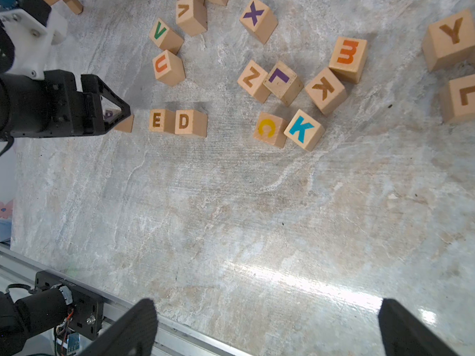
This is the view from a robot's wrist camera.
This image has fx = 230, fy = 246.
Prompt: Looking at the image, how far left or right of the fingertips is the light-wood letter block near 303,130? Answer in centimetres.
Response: 3.1 right

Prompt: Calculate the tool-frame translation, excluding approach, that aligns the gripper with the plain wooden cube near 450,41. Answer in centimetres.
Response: 14.9 right, 9.5 up

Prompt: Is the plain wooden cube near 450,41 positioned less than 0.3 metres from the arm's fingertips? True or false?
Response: true

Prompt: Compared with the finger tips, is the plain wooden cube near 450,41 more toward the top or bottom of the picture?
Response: top

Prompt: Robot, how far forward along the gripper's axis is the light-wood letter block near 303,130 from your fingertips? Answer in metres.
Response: 0.178

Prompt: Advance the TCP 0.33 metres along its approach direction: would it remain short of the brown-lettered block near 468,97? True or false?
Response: false

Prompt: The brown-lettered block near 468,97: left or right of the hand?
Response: right

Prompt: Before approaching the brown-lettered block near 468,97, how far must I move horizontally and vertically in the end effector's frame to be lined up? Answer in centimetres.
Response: 16.0 right, 5.7 up

